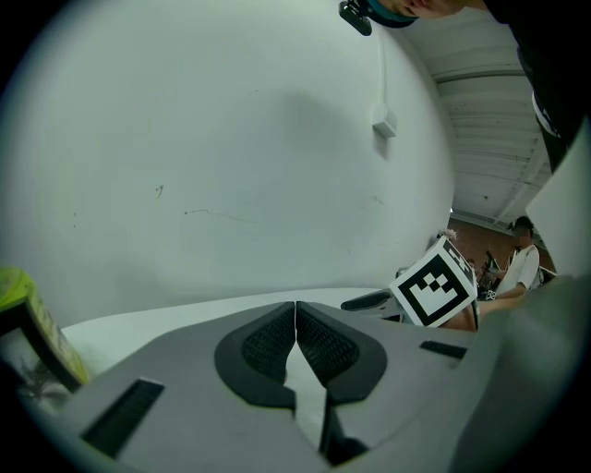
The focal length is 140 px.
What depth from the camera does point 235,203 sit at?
264mm

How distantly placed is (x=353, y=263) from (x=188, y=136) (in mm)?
570

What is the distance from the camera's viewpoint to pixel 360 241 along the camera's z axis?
45.6 cm

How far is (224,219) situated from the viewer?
264mm

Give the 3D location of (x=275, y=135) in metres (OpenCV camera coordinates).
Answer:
(-0.041, -0.212, 0.257)

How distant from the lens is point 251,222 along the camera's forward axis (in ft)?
0.946

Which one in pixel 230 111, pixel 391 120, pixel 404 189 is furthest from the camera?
pixel 404 189

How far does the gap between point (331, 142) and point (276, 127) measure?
0.485ft

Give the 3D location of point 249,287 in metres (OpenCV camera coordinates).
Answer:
(-0.112, 0.131, 0.325)

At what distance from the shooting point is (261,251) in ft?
1.034

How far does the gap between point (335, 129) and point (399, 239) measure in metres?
0.584

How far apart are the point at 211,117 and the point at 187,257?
284mm

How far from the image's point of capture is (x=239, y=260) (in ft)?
0.979

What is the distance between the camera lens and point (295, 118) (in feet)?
0.855

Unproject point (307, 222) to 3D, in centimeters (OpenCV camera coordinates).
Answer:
(3.0, -3.3, 34.5)

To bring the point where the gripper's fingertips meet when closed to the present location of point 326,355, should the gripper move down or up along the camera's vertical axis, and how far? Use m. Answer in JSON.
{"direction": "down", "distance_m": 0.021}

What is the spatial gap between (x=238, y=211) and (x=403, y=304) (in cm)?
29.9

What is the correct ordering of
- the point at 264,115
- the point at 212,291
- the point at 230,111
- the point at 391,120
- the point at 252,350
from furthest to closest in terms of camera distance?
the point at 391,120 → the point at 212,291 → the point at 264,115 → the point at 230,111 → the point at 252,350

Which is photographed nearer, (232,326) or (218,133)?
(232,326)

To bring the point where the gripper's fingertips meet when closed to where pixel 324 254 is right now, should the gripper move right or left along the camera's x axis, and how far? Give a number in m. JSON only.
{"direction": "right", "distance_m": 0.078}

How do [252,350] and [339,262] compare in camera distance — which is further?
[339,262]

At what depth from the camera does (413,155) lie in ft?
1.637

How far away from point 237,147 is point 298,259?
29.5 centimetres

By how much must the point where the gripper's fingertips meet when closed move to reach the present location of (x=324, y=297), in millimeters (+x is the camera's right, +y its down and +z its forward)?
(78, 125, 268)

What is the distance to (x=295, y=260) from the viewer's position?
0.361 metres

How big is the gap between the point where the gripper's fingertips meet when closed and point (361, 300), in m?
0.178
